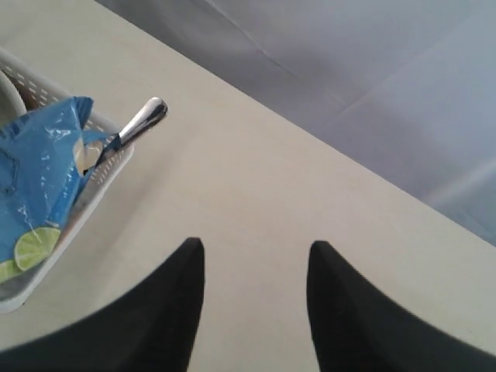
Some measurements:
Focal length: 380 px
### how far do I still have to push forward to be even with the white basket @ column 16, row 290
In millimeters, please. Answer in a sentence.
The forward offset of the white basket from the gripper's fingertips along the tool axis is 85 mm.

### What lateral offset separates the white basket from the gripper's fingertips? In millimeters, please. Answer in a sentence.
The left-right offset of the white basket with respect to the end effector is 133 mm to the left.

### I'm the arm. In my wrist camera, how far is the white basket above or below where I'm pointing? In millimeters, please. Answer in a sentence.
In tool coordinates, the vertical delta from the gripper's pointing axis to the white basket is 69 mm down.

